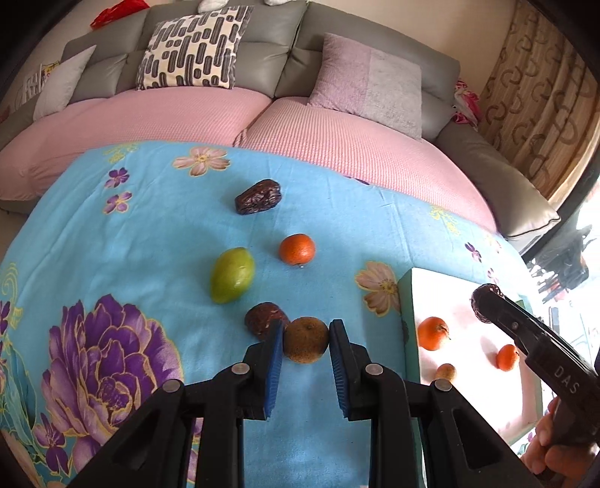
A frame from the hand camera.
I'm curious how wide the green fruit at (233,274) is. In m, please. Side to side, the width of the green fruit at (233,274) is about 0.037 meters.
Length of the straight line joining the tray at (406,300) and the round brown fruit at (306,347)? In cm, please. The distance separating the tray at (406,300) and the round brown fruit at (306,347) is roughly 15.3 centimeters.
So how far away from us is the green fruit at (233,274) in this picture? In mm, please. From where the picture was taken, the green fruit at (233,274) is about 181 millimeters away.
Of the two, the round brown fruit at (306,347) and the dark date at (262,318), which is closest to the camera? Checking the round brown fruit at (306,347) against the dark date at (262,318), the one with less depth is the round brown fruit.
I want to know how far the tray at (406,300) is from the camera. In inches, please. The camera sees the tray at (406,300) at a depth of 8.7 inches.
